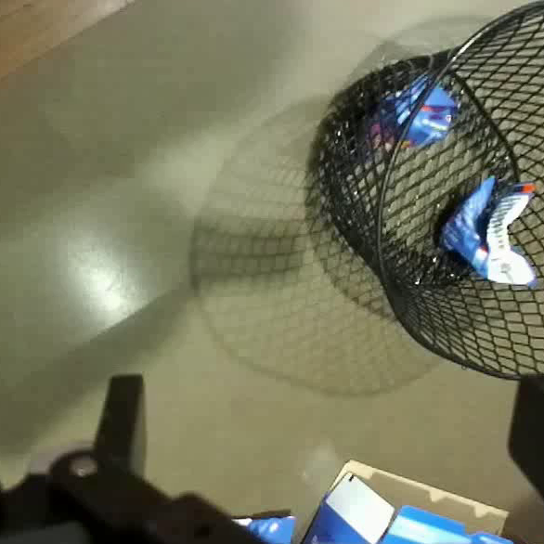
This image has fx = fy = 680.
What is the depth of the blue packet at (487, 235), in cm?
41.1
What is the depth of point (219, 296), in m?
0.405
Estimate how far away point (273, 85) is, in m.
0.372
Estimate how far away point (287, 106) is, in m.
0.378
